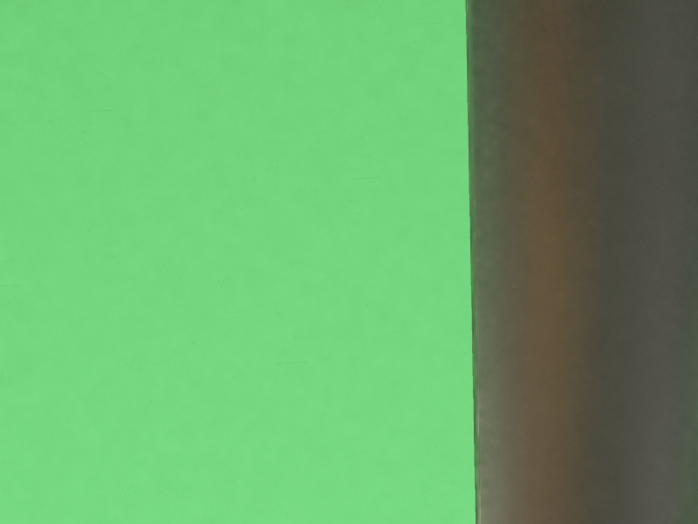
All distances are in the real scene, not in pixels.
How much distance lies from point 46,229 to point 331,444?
40.6cm

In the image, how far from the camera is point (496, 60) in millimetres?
623

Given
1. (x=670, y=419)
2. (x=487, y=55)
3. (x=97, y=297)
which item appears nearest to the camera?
(x=487, y=55)

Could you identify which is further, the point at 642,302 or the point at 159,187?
the point at 159,187

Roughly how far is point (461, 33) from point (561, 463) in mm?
2079

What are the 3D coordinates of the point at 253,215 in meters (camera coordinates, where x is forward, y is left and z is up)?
(2.474, 0.102, 0.050)

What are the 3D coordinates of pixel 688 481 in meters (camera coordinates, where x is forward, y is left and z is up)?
(0.721, -0.105, -0.068)

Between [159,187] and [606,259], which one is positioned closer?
[606,259]

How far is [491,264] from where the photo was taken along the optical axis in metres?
0.673

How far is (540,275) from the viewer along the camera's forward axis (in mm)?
658

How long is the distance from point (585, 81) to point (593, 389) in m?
0.111

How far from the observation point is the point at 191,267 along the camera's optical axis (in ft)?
7.885

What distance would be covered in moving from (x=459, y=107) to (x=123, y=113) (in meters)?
0.383

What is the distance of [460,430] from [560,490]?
5.150ft

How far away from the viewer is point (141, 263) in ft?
7.874

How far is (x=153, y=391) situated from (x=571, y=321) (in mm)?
1628

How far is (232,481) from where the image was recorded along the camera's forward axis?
2193 millimetres

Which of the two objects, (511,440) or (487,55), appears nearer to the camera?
(487,55)

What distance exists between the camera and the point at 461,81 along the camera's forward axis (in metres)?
2.684

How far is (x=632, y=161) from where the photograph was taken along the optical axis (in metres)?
0.624

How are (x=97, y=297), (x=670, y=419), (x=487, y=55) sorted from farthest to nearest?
(x=97, y=297) > (x=670, y=419) > (x=487, y=55)

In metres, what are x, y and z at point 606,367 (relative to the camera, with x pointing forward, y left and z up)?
(0.673, -0.075, -0.030)

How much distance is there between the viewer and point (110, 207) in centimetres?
245.8
